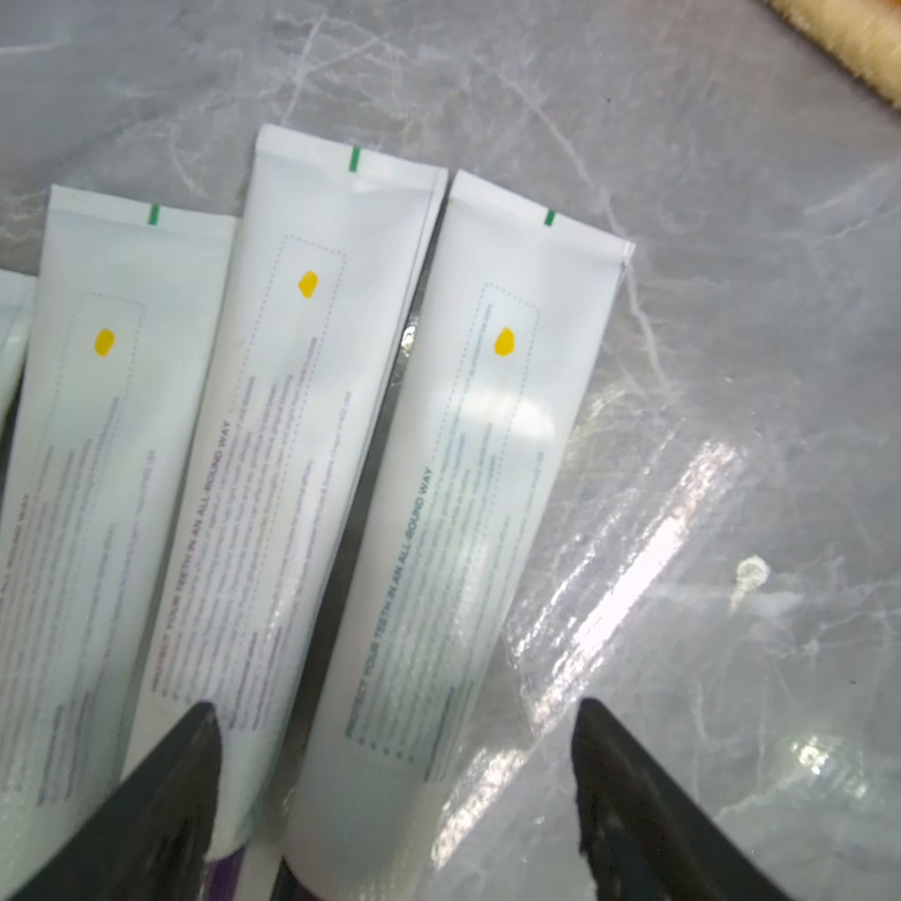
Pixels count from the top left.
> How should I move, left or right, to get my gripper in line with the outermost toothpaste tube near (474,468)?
right
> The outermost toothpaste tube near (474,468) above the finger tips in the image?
yes
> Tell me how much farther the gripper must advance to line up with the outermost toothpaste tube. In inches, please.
2
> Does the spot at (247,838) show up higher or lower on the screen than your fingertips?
lower
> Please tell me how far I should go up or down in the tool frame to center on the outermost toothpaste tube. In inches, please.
1 up
